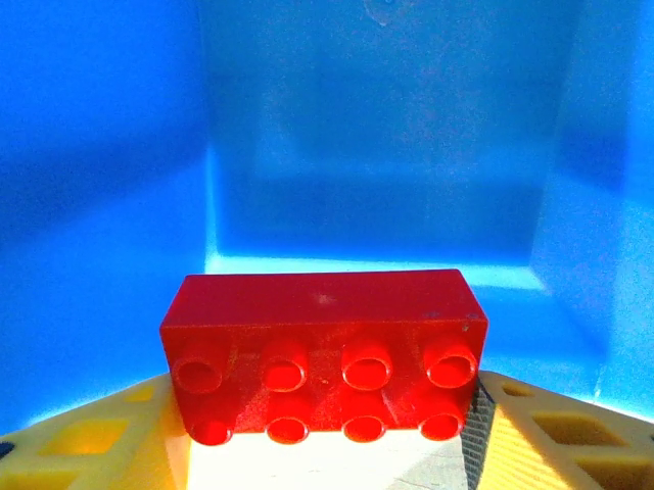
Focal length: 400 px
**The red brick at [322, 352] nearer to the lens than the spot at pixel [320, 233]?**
Yes.

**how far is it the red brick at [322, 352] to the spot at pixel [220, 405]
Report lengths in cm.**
roughly 2.5 centimeters

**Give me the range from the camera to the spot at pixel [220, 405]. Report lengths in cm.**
8.4 centimeters.

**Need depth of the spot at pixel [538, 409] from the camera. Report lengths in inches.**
That's 2.8 inches.

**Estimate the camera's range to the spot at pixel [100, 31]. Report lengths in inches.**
Somewhere near 3.4 inches.

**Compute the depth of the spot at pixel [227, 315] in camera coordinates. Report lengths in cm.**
It's 8.1 centimeters away.

